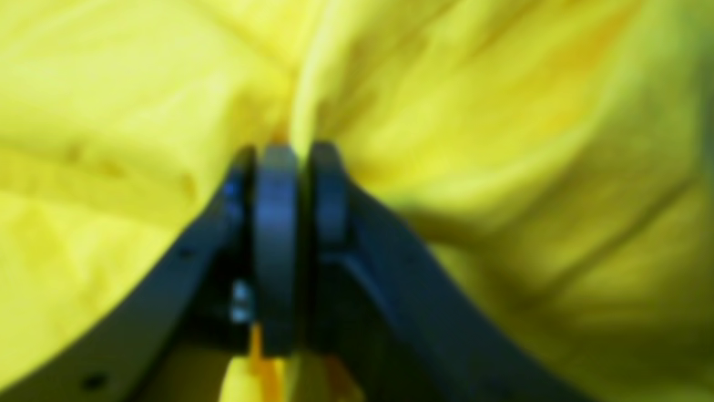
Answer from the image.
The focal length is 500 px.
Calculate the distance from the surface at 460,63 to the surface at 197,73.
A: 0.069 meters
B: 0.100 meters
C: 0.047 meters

A

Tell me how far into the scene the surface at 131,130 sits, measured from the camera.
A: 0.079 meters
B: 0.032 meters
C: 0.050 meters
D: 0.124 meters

D

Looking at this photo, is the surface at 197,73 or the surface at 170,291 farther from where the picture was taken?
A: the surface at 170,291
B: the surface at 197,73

B

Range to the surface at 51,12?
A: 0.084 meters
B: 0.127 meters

B

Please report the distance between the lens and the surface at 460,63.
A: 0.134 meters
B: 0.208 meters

A

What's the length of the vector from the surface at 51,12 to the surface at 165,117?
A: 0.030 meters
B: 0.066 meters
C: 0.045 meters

C

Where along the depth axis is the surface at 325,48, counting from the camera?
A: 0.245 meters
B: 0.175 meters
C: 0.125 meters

C

